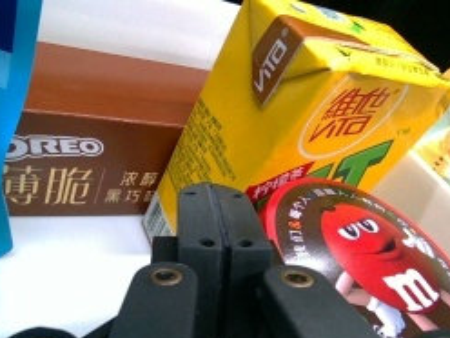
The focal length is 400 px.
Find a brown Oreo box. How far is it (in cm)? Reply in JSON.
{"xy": [109, 102], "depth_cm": 14.6}
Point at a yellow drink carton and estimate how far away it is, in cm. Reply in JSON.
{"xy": [323, 97], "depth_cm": 10.0}
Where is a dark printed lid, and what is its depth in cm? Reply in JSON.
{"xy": [336, 231], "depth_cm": 9.4}
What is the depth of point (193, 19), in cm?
18.8
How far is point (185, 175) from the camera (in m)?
0.147
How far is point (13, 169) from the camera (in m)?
0.142
